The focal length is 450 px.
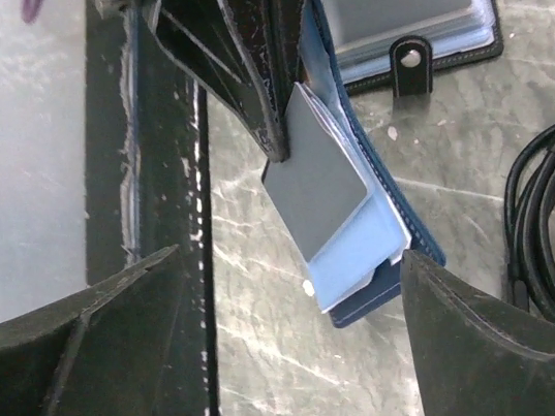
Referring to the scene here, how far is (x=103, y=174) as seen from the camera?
37.1 centimetres

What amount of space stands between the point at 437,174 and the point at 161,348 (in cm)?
17.7

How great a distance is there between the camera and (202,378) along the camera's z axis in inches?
12.21

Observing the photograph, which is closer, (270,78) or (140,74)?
(270,78)

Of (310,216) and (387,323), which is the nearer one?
(310,216)

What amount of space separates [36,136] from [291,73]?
329 millimetres

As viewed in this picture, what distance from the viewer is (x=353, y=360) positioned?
261mm

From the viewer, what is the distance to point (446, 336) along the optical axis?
10.0cm

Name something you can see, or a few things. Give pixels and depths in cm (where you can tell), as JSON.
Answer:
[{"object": "holder", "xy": [366, 305], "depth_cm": 20.0}, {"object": "grey card", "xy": [315, 181], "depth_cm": 18.8}, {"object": "coiled black cable", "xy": [542, 204]}]

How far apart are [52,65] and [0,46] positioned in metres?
0.093

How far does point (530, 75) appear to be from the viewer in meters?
0.228

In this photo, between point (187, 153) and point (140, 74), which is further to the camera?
point (140, 74)

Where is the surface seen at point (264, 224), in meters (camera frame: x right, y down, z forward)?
(-0.009, 0.011, 0.299)

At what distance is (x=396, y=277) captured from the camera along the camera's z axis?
0.596 ft

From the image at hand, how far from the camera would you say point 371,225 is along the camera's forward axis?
0.540 feet

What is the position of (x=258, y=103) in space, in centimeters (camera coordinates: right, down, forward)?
(-0.8, -4.4, 18.9)

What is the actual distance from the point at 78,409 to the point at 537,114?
23.8 centimetres

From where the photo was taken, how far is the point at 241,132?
1.036ft
